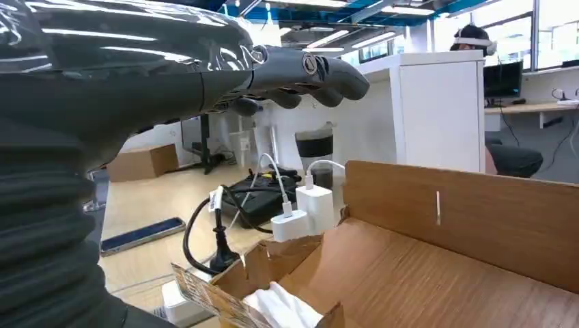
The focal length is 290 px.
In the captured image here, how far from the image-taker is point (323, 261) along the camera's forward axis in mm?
264

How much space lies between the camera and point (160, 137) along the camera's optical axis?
149.0cm

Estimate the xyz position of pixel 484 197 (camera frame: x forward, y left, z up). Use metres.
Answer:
(0.193, -0.127, -0.021)

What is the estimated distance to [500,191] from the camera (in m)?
0.18

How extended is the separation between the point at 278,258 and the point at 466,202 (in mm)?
158

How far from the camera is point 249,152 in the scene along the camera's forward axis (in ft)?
3.94

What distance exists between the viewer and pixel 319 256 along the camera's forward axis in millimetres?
272

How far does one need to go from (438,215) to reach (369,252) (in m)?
0.07

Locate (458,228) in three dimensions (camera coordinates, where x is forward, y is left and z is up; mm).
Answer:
(213, -120, -46)

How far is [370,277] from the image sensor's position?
0.747ft

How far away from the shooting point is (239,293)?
0.791 ft

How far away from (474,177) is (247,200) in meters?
0.43

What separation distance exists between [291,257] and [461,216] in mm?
146

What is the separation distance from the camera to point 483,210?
0.20m
